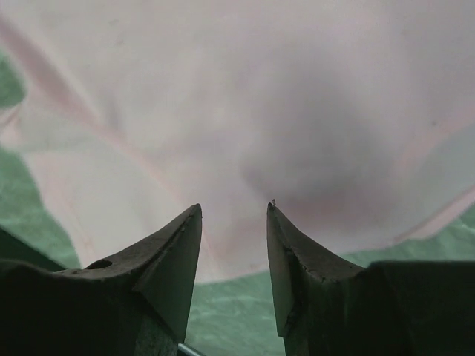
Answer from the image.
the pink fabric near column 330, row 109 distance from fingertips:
3.3 in.
